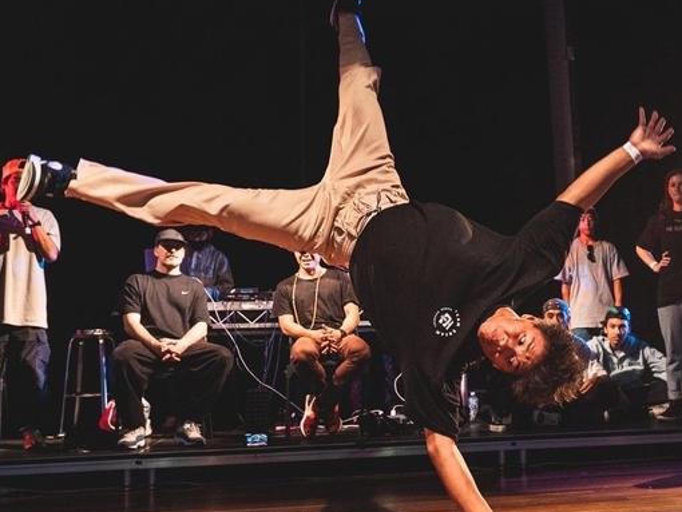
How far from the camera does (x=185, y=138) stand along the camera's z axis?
20.8 feet

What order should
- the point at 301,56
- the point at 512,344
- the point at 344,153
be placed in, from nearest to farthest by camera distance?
the point at 512,344, the point at 344,153, the point at 301,56

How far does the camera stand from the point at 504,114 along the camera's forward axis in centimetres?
689

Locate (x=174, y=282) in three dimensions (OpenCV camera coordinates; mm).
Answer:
(-1127, 182, 4834)

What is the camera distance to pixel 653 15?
21.8 ft

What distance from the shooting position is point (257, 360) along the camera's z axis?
21.2 feet

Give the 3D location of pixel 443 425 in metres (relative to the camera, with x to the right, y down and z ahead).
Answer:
(0.32, 0.54, 2.22)

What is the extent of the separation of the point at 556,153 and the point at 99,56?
14.0 feet

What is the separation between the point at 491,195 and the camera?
6862 mm

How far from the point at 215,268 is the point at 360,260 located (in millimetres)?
3219

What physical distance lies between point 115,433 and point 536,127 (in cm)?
477

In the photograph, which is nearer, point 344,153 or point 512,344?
point 512,344

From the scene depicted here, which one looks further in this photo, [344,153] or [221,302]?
[221,302]

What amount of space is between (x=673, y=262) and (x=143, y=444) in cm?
406

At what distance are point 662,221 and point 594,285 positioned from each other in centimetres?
73

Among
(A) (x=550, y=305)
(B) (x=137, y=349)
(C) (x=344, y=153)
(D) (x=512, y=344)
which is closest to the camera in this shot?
(D) (x=512, y=344)

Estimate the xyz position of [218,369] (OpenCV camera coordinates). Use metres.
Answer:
(-0.79, 0.74, 4.60)

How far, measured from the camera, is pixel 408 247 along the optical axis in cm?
258

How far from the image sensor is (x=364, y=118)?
3.31 m

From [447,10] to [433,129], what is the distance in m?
1.11

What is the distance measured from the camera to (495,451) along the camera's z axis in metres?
4.48

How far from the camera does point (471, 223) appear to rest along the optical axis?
110 inches
